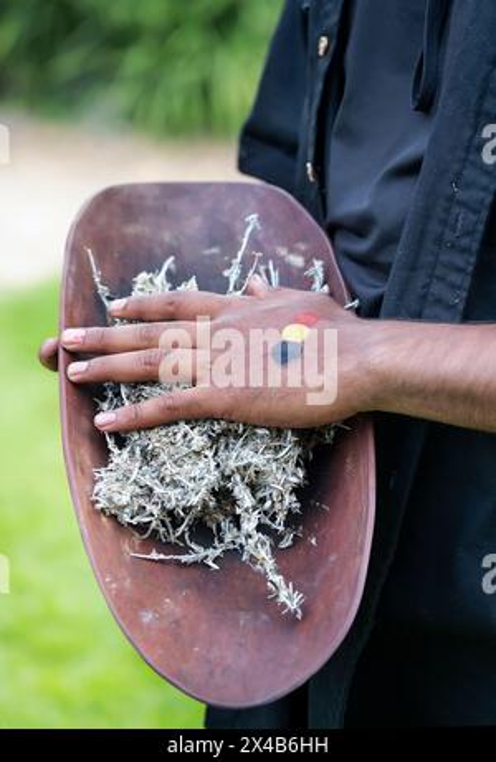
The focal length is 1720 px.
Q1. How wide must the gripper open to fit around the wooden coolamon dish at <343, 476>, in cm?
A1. 19.9 cm.

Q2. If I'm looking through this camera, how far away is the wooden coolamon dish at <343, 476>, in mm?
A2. 1140 mm.

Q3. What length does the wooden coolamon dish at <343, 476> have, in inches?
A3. 13.4 in.

